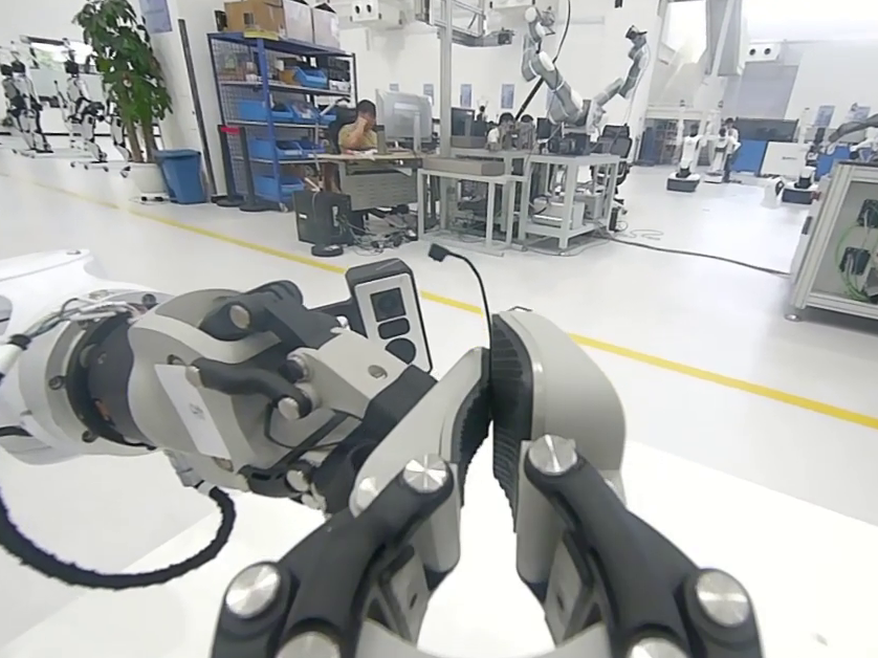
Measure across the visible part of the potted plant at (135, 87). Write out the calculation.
Real size ~ 55.5 cm
Edges: (108, 98), (164, 77)
Size in pixels = sqrt((164 - 108)**2 + (98 - 77)**2) = 60 px
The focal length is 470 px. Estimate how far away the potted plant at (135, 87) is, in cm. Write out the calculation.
Depth = focal length * real size / size in pixels = 470 * 55.5 / 60 = 434.8 cm
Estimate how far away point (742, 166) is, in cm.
654.8
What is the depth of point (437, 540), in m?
0.083
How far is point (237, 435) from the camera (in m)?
0.157
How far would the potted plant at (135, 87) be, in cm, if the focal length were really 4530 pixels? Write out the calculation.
Depth = focal length * real size / size in pixels = 4530 * 55.5 / 60 = 4190.2 cm
